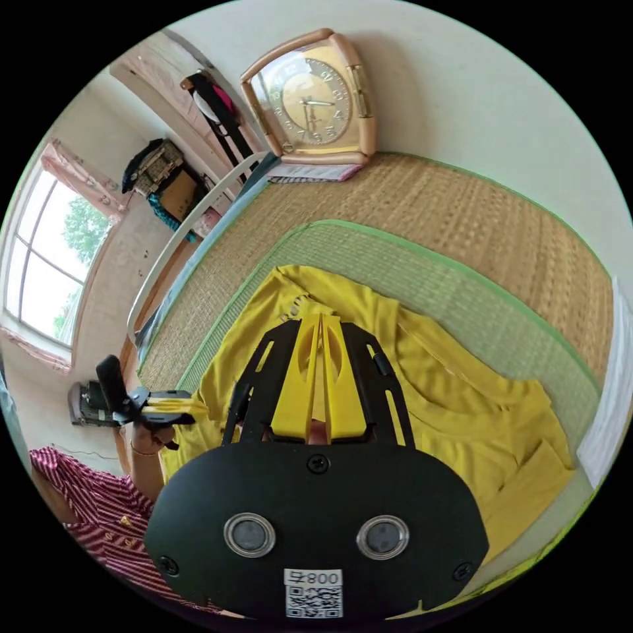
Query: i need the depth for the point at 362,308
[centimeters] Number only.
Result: 25.3
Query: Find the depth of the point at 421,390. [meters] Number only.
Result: 0.197
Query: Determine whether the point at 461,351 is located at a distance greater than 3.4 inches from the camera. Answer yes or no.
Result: yes
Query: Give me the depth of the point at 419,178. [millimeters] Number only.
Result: 297
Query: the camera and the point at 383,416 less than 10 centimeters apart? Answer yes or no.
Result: yes
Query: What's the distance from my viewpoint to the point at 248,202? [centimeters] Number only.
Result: 53.9
